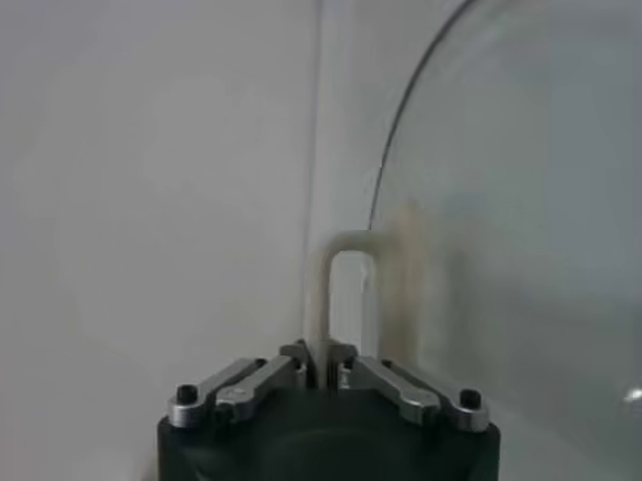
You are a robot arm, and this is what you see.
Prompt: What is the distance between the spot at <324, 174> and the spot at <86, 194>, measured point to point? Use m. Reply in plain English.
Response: The vector from the spot at <324, 174> to the spot at <86, 194> has a length of 0.284 metres.

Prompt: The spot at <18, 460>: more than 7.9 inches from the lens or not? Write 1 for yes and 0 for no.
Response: 1

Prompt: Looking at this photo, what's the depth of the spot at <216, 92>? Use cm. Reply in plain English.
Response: The camera sees the spot at <216, 92> at a depth of 52.5 centimetres.

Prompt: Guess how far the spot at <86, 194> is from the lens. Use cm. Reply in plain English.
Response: In this image, the depth of the spot at <86, 194> is roughly 49.9 centimetres.

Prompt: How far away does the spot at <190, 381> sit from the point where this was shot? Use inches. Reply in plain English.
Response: The spot at <190, 381> sits 20.9 inches from the camera.

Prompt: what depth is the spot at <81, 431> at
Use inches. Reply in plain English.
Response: From where the picture was taken, the spot at <81, 431> is about 20.0 inches away.

